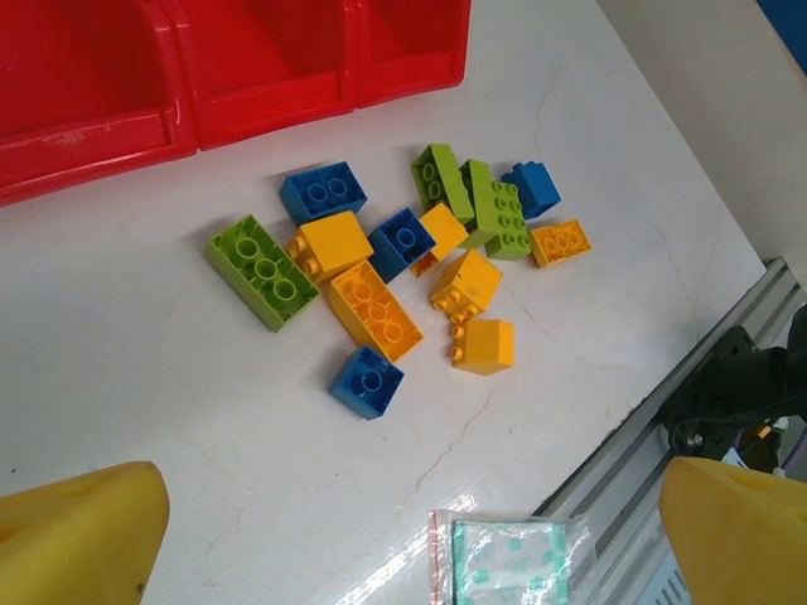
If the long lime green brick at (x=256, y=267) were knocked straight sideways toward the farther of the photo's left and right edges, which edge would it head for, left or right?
right
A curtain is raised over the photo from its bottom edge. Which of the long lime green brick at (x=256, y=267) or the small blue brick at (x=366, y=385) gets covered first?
the small blue brick
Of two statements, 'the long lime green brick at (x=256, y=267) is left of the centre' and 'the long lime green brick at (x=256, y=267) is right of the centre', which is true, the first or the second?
the first
